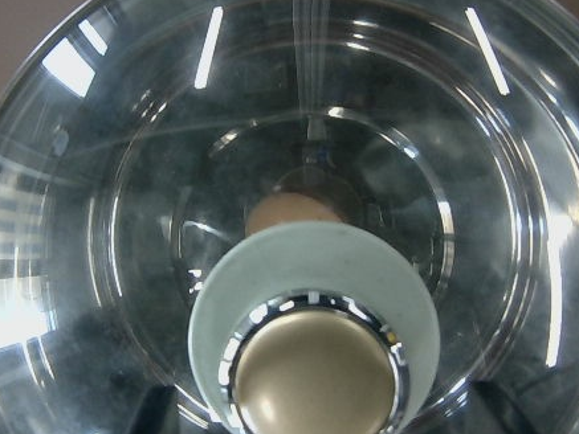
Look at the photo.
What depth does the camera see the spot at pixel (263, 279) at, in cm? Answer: It's about 16.2cm away.
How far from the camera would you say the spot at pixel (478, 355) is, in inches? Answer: Somewhere near 10.9in.
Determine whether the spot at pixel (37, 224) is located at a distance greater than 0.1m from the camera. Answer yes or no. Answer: Yes
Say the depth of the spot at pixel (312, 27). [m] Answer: 0.226m, roughly.
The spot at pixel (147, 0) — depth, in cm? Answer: I'd say 19.8cm.
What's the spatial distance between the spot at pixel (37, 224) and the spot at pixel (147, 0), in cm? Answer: Around 9.2cm.
